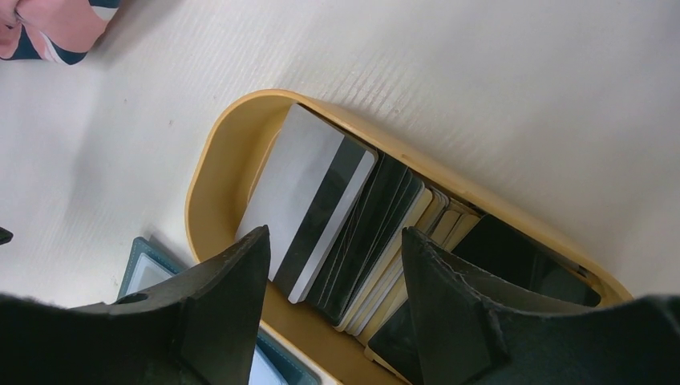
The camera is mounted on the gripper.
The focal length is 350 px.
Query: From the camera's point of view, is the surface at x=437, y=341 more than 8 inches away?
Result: no
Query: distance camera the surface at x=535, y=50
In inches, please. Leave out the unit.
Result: 5.6
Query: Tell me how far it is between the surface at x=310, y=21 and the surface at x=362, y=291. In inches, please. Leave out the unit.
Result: 5.4
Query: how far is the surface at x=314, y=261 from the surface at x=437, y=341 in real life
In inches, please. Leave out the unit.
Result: 3.2
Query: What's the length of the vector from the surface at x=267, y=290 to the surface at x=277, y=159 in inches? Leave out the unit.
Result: 2.7
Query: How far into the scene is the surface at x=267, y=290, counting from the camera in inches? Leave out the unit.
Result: 7.0
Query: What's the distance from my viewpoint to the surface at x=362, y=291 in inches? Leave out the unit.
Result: 6.4
